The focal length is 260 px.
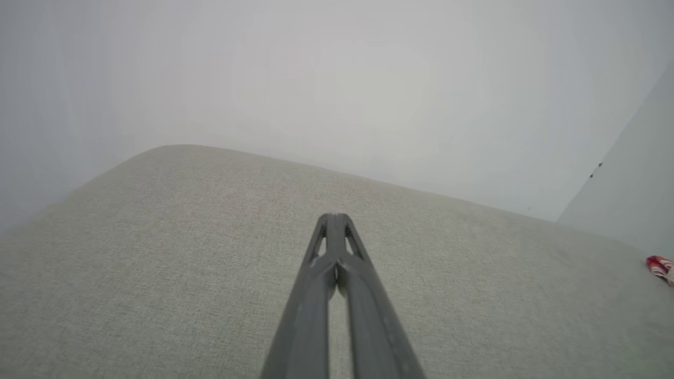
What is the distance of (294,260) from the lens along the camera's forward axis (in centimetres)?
26.1

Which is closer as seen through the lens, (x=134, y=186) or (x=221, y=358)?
(x=221, y=358)

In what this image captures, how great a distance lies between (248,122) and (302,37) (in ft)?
0.720

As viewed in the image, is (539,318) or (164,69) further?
(164,69)

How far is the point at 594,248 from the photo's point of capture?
1.233 ft

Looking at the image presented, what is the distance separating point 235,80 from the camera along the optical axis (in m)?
0.554

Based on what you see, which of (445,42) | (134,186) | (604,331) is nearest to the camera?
(604,331)

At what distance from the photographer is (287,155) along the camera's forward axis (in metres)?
0.632

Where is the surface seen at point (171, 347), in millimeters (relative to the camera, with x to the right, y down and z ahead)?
(-119, 122, 180)

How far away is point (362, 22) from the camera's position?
50.3cm

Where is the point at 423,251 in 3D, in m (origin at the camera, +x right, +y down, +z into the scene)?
(0.102, 0.085, 0.303)

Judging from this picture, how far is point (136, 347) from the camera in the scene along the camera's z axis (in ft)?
0.572

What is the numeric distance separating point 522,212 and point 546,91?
32.9cm

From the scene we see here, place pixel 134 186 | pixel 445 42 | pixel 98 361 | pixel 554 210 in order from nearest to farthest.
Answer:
pixel 98 361, pixel 134 186, pixel 445 42, pixel 554 210

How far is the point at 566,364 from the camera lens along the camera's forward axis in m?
0.214

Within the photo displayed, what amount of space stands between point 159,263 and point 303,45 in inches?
18.27

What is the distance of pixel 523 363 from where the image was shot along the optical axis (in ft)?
0.693

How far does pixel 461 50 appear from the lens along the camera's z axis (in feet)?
1.732

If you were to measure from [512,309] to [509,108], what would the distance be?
1.624ft

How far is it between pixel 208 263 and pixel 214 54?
0.464m

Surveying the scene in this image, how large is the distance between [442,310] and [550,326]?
0.365ft

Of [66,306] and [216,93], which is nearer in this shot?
[66,306]

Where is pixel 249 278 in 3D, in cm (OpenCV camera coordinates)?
(-8.0, 9.1, 23.6)
